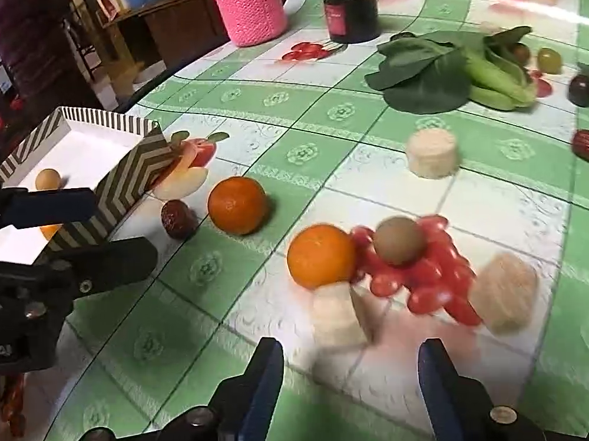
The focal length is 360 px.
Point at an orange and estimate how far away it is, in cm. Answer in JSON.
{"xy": [321, 253], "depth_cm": 15.1}
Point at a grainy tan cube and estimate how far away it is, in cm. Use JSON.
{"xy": [502, 296], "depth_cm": 13.1}
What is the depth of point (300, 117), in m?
0.258
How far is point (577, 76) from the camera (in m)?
0.222
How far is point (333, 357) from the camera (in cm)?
14.7
